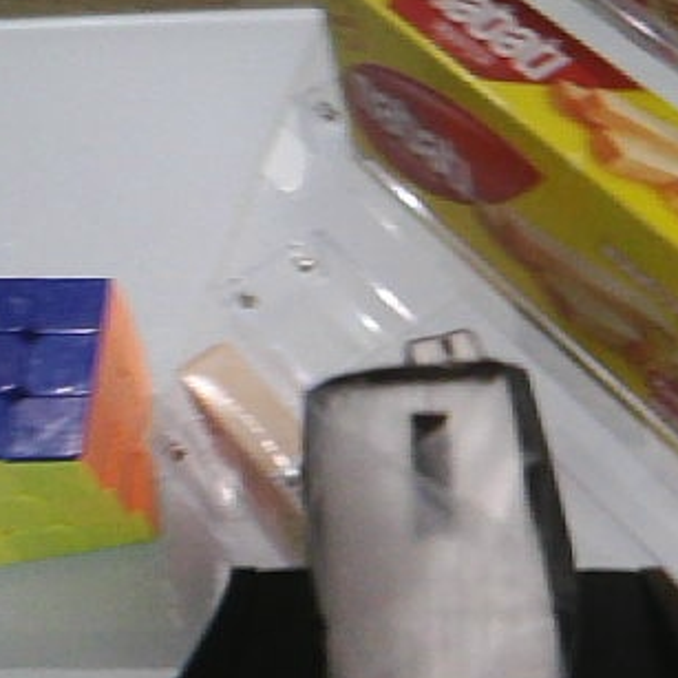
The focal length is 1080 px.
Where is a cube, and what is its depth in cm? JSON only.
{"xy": [5, 418], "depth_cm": 41.6}
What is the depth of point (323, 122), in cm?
40.5
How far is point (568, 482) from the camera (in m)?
0.501
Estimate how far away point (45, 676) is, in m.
0.454
